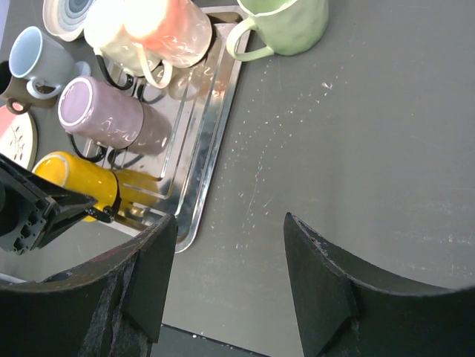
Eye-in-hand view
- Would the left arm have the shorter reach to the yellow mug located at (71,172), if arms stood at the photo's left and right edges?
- Yes.
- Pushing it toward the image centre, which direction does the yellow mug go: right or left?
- Right.
